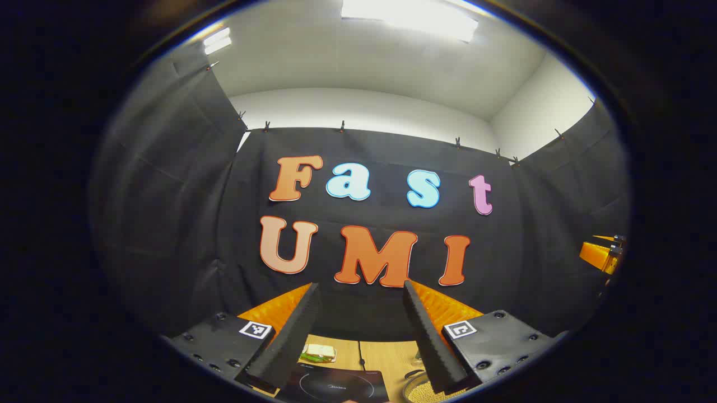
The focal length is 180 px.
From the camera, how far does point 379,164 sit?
2.821 feet

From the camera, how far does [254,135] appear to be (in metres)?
0.946

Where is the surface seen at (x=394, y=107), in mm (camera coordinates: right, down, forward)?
(450, -1335, 1909)

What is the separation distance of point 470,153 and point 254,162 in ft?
4.083

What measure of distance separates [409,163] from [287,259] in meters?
0.791

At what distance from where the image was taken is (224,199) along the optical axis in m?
0.771

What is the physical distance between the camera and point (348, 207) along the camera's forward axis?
2.602 ft

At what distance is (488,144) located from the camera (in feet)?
5.607

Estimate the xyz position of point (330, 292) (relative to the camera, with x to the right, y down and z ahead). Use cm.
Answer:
(-12.2, 46.1, 70.6)

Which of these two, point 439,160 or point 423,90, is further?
point 423,90

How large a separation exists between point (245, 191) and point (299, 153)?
382 millimetres

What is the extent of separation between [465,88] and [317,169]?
2041 mm

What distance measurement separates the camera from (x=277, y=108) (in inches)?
76.40

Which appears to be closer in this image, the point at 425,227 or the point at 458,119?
the point at 425,227

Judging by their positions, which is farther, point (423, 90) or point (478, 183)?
point (423, 90)

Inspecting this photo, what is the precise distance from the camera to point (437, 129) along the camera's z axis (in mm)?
1801

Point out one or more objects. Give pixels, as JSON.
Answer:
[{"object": "induction cooktop", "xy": [336, 384]}, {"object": "sandwich", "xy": [318, 352]}]

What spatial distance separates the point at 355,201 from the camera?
0.805m
